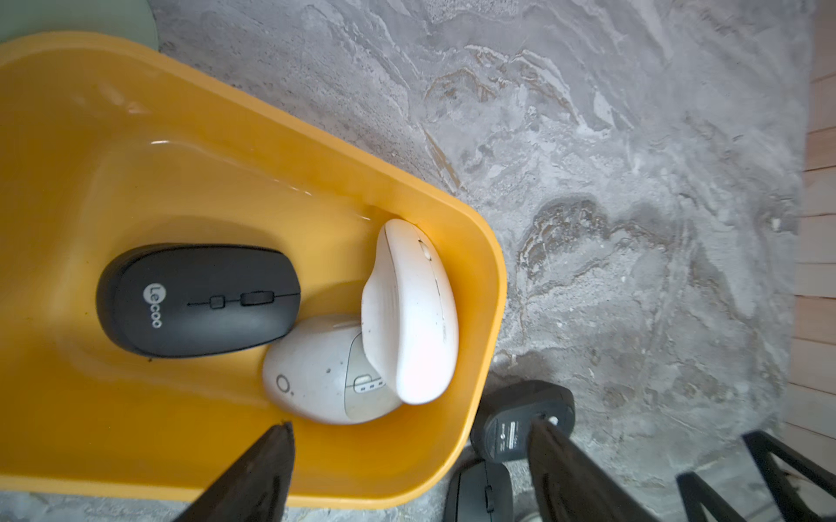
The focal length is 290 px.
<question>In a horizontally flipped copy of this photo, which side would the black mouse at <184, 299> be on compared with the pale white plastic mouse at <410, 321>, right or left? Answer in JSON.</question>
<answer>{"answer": "right"}</answer>
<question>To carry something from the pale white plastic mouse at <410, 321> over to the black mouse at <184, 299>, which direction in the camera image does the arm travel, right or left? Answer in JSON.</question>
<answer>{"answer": "left"}</answer>
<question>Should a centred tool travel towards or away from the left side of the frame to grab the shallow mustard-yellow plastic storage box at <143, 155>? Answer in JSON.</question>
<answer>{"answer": "towards"}</answer>
